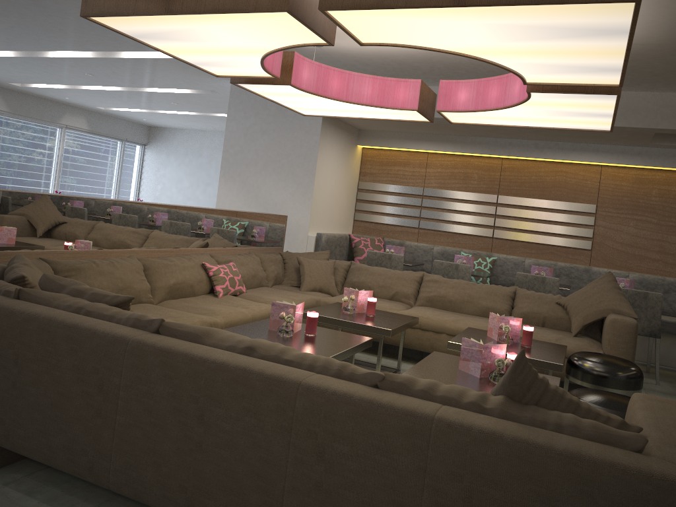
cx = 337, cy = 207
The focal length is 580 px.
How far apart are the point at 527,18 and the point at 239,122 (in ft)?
16.5

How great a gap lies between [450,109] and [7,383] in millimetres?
3088

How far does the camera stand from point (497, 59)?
2.72 meters

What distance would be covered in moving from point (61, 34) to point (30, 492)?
4835mm

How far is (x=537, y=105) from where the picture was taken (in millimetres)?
3592

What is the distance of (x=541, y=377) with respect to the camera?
5.31ft

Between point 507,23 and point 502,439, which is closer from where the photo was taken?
point 502,439

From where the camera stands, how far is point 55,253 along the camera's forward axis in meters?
3.39

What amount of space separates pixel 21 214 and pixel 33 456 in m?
1.57

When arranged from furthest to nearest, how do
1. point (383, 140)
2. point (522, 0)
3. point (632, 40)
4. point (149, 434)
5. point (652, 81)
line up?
1. point (383, 140)
2. point (652, 81)
3. point (632, 40)
4. point (522, 0)
5. point (149, 434)

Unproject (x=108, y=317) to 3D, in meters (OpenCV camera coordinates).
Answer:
(-0.82, 0.40, 2.09)

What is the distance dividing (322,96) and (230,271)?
1.46 meters

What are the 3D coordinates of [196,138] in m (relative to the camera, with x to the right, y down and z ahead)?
(-3.07, -1.49, 12.63)

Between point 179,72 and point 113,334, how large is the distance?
214 inches

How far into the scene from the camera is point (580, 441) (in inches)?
55.8

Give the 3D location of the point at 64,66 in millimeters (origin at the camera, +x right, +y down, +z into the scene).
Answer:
(-3431, -1771, 7317)

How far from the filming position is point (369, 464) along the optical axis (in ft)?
5.01

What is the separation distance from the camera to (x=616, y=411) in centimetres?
242

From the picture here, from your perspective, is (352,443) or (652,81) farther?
(652,81)

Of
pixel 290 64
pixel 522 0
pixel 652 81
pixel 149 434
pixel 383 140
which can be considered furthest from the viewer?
pixel 383 140

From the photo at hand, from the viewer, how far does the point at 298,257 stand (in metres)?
5.15

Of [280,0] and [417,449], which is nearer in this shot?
[417,449]

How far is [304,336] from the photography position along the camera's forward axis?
10.5 feet
